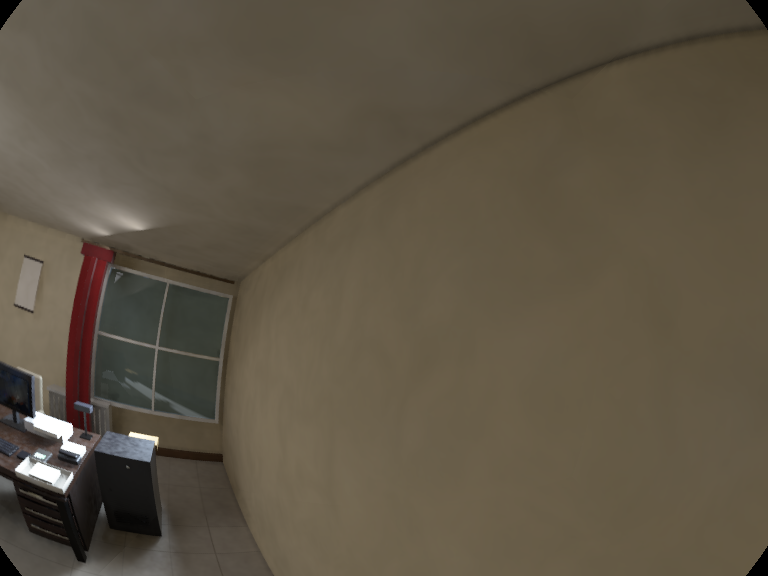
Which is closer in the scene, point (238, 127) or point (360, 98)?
point (360, 98)

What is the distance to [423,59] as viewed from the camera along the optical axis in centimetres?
63.3

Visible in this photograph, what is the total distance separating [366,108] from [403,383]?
3.155 ft

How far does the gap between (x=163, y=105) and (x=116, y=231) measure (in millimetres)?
2615

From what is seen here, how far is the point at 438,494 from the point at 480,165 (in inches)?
39.61

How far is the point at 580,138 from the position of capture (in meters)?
0.53

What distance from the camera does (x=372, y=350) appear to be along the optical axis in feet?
3.35

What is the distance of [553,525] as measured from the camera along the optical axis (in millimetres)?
371

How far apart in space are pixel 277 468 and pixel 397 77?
2.20 m

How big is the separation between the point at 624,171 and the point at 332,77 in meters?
0.89

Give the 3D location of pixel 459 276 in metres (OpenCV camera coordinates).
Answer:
(0.218, -0.033, 0.784)

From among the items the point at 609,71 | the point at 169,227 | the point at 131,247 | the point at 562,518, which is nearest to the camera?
the point at 562,518

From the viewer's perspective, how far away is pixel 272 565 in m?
1.38

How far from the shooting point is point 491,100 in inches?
29.27

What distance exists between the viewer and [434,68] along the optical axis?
2.170 ft

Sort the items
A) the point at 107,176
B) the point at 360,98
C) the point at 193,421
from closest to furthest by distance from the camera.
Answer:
the point at 360,98 → the point at 107,176 → the point at 193,421

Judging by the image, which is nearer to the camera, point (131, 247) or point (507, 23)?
point (507, 23)

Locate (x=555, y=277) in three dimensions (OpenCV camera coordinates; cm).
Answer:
(39.2, -2.4, 55.4)

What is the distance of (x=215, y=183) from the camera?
1374 millimetres

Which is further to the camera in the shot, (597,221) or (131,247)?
(131,247)

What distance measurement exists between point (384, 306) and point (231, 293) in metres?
3.83

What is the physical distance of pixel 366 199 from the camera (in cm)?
133.3

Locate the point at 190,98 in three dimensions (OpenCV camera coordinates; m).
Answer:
(-0.770, -0.754, 0.737)
